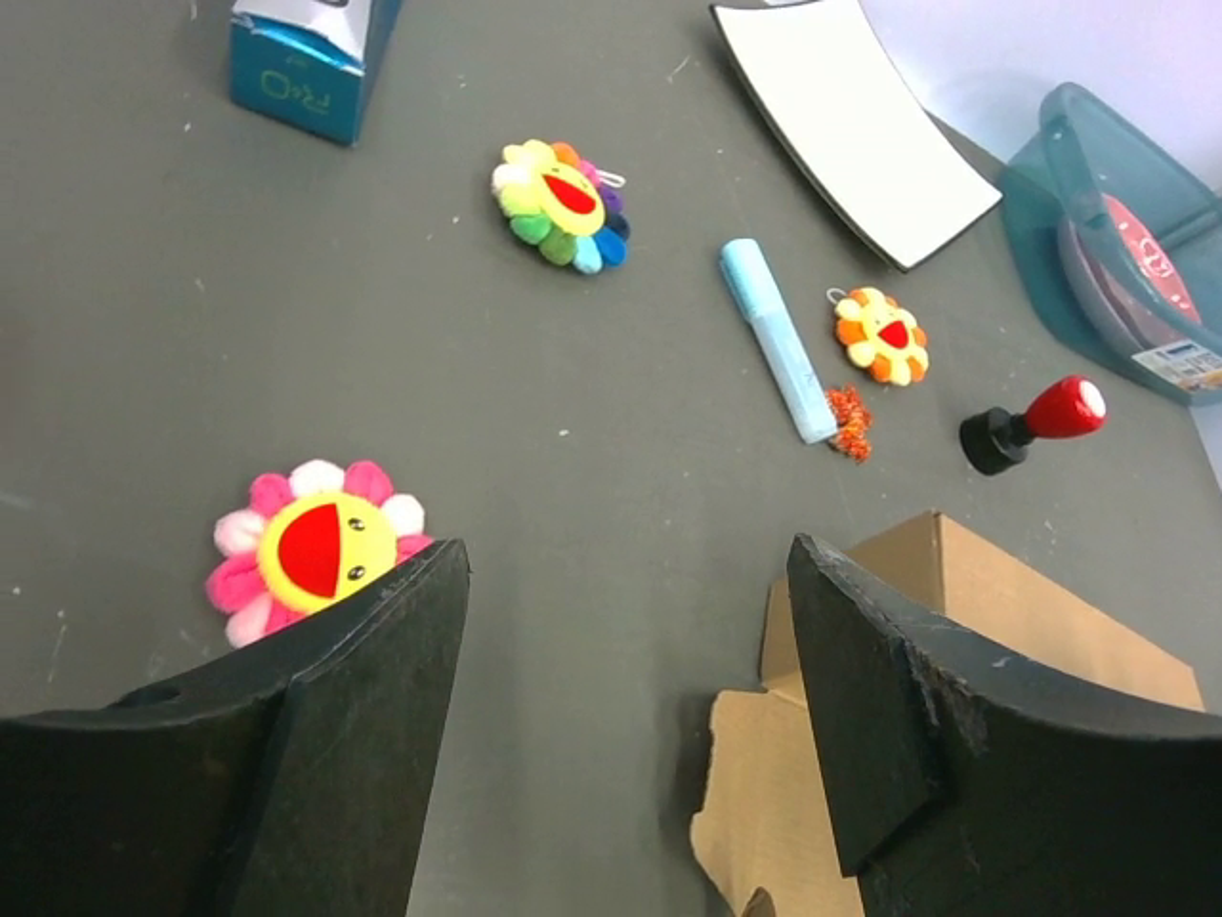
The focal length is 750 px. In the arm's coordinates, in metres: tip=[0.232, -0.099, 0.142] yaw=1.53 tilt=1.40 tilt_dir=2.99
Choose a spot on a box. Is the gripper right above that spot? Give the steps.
Box: pixel (302, 56)
Spot straight below the gripper: (418, 674)
Gap right in the image ~ -0.087 m
Gap up in the image ~ 0.203 m
Image right, in the arm's axes = (cos(yaw), sin(yaw)) = (cos(1.53), sin(1.53)) = (0.041, 0.999)
Image up, in the arm's axes = (-sin(yaw), cos(yaw)) = (-0.999, 0.041)
Move = gap right * image right + gap up * image up = -0.087 * (0.041, 0.999) + 0.203 * (-0.999, 0.041) = (-0.206, -0.079) m
Target = tip + move = (0.232, -0.099) + (-0.206, -0.079) = (0.026, -0.178) m
Length of the move = sqrt((-0.206)**2 + (-0.079)**2) = 0.221 m
Lined up (within 0.02 m)? 0.221 >= 0.02, so no
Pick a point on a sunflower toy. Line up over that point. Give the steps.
Sunflower toy: pixel (562, 205)
Spot straight below the gripper: (418, 674)
Gap right in the image ~ 0.029 m
Gap up in the image ~ 0.207 m
Image right, in the arm's axes = (cos(yaw), sin(yaw)) = (cos(1.53), sin(1.53)) = (0.041, 0.999)
Image up, in the arm's axes = (-sin(yaw), cos(yaw)) = (-0.999, 0.041)
Move = gap right * image right + gap up * image up = 0.029 * (0.041, 0.999) + 0.207 * (-0.999, 0.041) = (-0.206, 0.037) m
Target = tip + move = (0.232, -0.099) + (-0.206, 0.037) = (0.026, -0.062) m
Length of the move = sqrt((-0.206)**2 + 0.037**2) = 0.209 m
Lined up already (within 0.02 m)? 0.209 >= 0.02, so no
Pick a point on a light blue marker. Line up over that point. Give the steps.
Light blue marker: pixel (745, 268)
Spot straight below the gripper: (418, 674)
Gap right in the image ~ 0.140 m
Gap up in the image ~ 0.228 m
Image right, in the arm's axes = (cos(yaw), sin(yaw)) = (cos(1.53), sin(1.53)) = (0.041, 0.999)
Image up, in the arm's axes = (-sin(yaw), cos(yaw)) = (-0.999, 0.041)
Move = gap right * image right + gap up * image up = 0.140 * (0.041, 0.999) + 0.228 * (-0.999, 0.041) = (-0.222, 0.149) m
Target = tip + move = (0.232, -0.099) + (-0.222, 0.149) = (0.010, 0.050) m
Length of the move = sqrt((-0.222)**2 + 0.149**2) = 0.267 m
Lined up already (within 0.02 m)? 0.267 >= 0.02, so no
